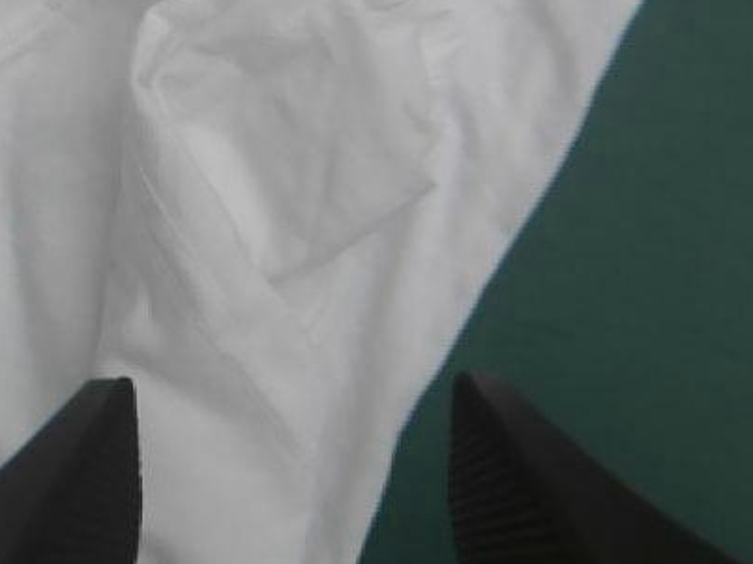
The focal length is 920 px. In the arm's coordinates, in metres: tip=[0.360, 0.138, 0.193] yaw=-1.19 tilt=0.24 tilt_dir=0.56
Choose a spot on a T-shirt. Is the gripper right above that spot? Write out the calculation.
T-shirt: pixel (190, 94)
Going straight down, the gripper lands at: (297, 278)
Offset right in the image ≈ -0.027 m
Offset up in the image ≈ 0.044 m
Image right, in the arm's axes = (cos(yaw), sin(yaw)) = (cos(-1.19), sin(-1.19)) = (0.372, -0.928)
Image up, in the arm's axes = (-sin(yaw), cos(yaw)) = (0.928, 0.372)
Move = offset right * image right + offset up * image up = -0.027 * (0.372, -0.928) + 0.044 * (0.928, 0.372) = (0.031, 0.041) m
Goal = tip + move = (0.360, 0.138) + (0.031, 0.041) = (0.391, 0.179) m
Length of the move = sqrt(0.031^2 + 0.041^2) = 0.051 m
Lined up (within 0.02 m)? 0.051 >= 0.02, so no
